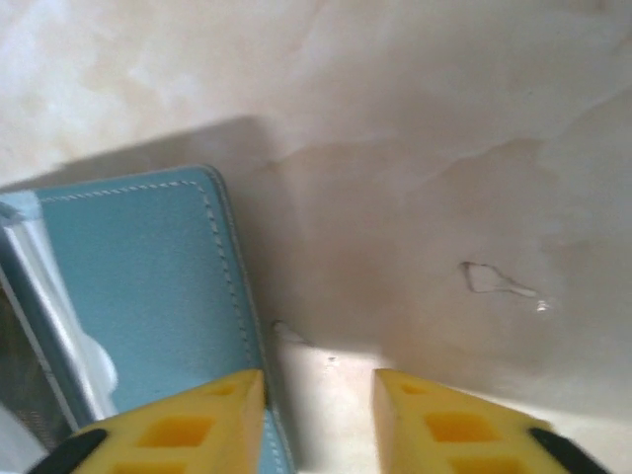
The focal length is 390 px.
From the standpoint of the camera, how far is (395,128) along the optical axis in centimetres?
8.1

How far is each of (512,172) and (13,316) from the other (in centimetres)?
13.6

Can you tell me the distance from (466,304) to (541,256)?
19 millimetres

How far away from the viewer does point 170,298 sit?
0.097m

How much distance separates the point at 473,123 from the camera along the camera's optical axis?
7.7 centimetres

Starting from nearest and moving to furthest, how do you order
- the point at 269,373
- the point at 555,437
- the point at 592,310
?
1. the point at 555,437
2. the point at 592,310
3. the point at 269,373

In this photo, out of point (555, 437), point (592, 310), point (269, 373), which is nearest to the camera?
point (555, 437)

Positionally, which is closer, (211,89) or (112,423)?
(112,423)

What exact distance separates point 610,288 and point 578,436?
40mm

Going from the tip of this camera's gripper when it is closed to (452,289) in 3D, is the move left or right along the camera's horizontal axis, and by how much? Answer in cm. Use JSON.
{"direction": "right", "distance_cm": 3.1}

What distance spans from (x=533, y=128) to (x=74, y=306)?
120 millimetres

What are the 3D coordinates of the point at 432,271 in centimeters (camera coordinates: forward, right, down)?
(8.9, 2.7, 0.7)

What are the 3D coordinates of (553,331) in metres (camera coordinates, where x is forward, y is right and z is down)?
(0.086, 0.053, 0.020)

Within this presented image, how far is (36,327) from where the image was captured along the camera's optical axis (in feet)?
0.368

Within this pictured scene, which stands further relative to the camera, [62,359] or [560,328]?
[62,359]

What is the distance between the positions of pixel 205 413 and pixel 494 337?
0.215ft

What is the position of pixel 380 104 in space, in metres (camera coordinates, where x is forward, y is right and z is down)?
(0.080, 0.013, -0.028)

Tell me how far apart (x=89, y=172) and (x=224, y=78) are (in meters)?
0.048

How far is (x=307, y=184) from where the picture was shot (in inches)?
3.53

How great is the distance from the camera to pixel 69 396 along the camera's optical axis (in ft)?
0.387

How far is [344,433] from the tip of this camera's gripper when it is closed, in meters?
0.028

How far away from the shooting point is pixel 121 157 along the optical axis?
10.0 centimetres

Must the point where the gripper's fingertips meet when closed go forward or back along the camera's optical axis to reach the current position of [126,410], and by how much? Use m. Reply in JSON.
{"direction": "forward", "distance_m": 0.023}

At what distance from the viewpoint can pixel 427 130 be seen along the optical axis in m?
0.079

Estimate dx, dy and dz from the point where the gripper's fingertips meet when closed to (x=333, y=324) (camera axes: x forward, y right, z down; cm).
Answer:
(0.7, 0.4, -1.4)

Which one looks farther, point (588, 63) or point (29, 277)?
point (29, 277)

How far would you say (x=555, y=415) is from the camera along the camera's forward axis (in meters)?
0.093
